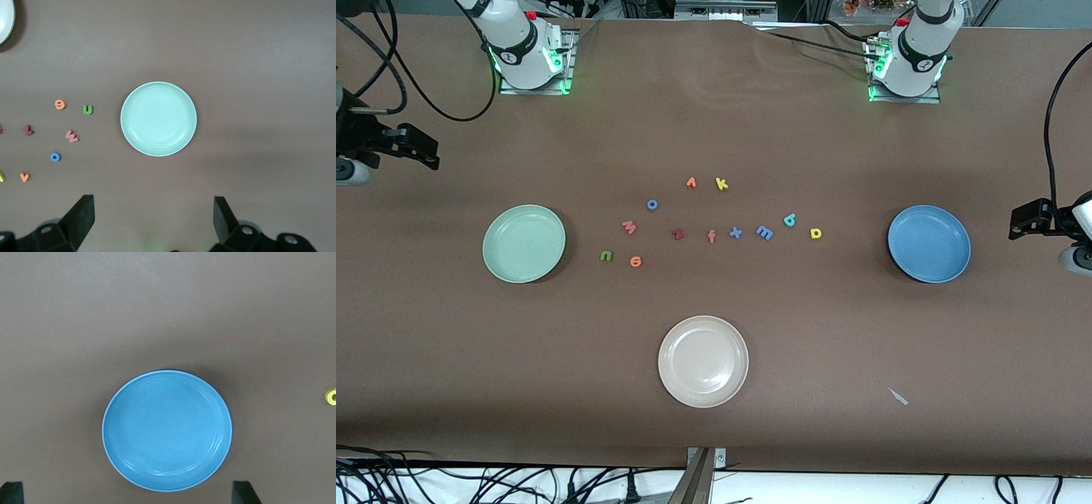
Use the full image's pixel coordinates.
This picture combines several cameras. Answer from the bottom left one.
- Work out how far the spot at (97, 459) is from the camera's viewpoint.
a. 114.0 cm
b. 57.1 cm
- b.
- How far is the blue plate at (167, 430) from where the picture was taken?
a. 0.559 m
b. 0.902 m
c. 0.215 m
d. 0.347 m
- a.
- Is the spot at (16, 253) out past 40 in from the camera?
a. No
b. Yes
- a.
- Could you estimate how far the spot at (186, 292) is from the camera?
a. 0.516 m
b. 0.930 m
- a.
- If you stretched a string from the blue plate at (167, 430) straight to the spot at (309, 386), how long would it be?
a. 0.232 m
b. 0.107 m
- a.
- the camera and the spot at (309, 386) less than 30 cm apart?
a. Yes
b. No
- b.
